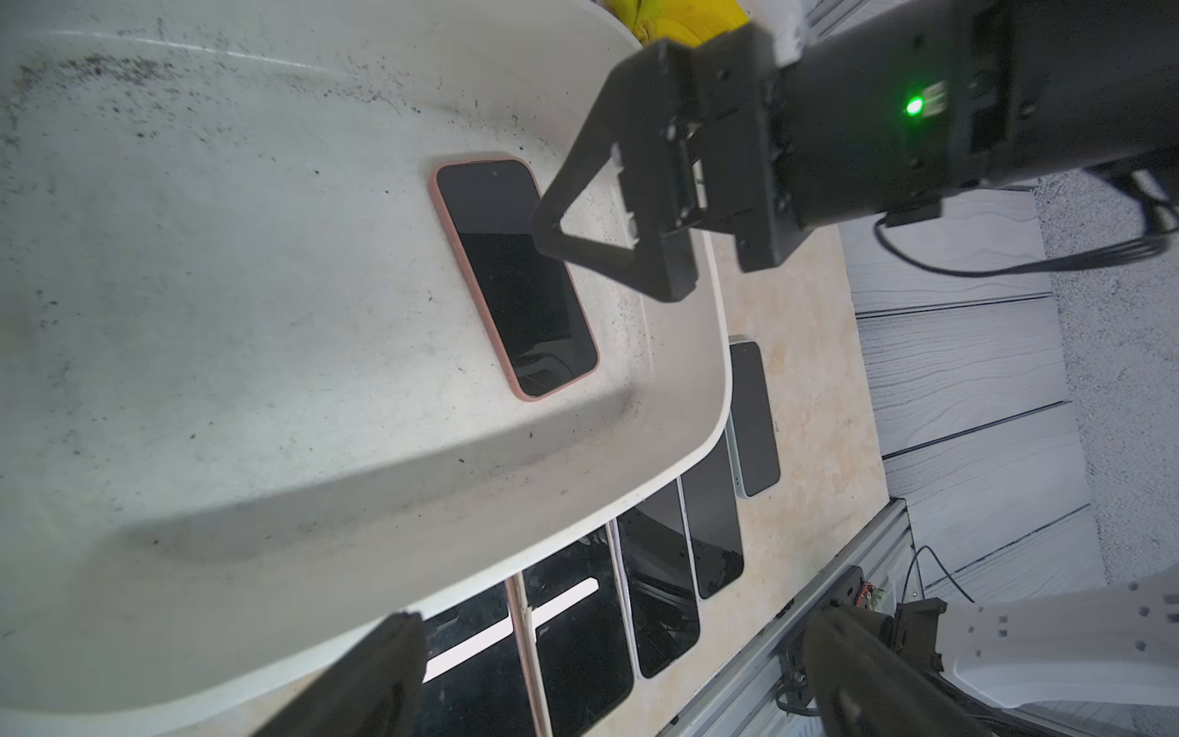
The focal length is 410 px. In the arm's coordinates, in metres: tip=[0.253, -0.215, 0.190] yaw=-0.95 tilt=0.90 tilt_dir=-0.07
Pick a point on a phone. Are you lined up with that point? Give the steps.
Phone: at (517, 280)
Where the gripper would land, going straight down: (410, 531)
Error right in the image ≈ 0.056 m
Error up in the image ≈ 0.147 m
Image right, in the arm's axes = (cos(yaw), sin(yaw)) = (cos(-0.95), sin(-0.95)) = (0.582, -0.813)
Image up, in the arm's axes = (-sin(yaw), cos(yaw)) = (0.813, 0.582)
Move = error right * image right + error up * image up = 0.056 * (0.582, -0.813) + 0.147 * (0.813, 0.582) = (0.152, 0.040) m
Goal = tip + move = (0.253, -0.215) + (0.152, 0.040) = (0.405, -0.175) m
Distance to move = sqrt(0.152^2 + 0.040^2) = 0.157 m
Lined up (within 0.02 m)? 0.157 >= 0.02, so no
